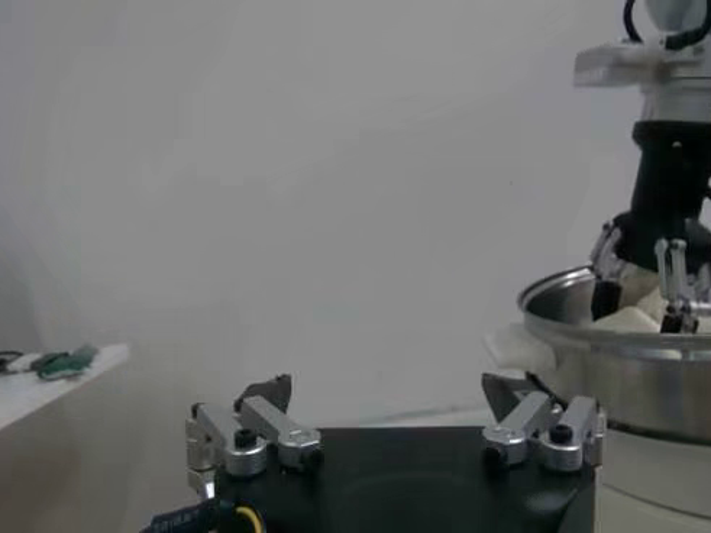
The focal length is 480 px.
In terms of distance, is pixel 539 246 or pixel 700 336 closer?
pixel 700 336

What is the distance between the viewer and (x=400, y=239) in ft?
2.31

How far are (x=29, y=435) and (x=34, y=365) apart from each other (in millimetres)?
311

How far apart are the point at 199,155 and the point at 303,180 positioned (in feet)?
0.53

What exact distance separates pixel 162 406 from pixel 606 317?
682 mm

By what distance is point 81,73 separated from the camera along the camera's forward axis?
704mm

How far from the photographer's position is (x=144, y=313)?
76.2 cm

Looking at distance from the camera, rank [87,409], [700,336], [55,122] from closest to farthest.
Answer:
[700,336], [55,122], [87,409]

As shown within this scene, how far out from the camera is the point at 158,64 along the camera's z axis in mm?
694

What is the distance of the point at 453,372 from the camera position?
729 mm

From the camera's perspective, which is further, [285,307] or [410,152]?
[285,307]

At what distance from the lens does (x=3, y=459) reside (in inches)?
32.85

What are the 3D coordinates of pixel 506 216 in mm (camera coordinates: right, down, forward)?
(217, -72, 682)

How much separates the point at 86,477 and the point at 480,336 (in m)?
0.72

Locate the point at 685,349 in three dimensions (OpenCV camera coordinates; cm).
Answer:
(20.2, 5.1, 28.5)

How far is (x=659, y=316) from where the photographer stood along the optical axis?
44.2 cm

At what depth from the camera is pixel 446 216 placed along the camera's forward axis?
69.1 cm

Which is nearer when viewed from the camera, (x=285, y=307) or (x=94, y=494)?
(x=285, y=307)

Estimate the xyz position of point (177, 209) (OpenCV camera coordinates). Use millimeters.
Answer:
(-271, -87, 728)

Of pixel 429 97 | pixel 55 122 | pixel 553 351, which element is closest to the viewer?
pixel 553 351

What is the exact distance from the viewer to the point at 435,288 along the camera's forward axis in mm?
711

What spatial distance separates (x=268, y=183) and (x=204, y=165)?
3.92 inches

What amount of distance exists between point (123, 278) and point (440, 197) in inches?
20.01
